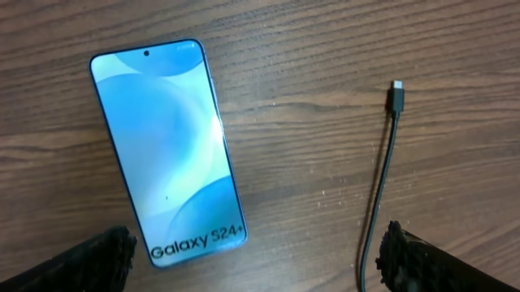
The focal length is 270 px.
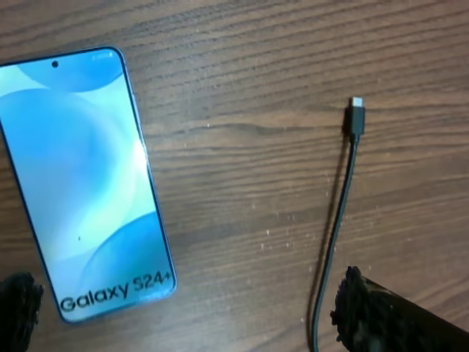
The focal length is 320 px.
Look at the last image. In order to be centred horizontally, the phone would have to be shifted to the right.
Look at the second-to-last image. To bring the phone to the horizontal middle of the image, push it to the right.
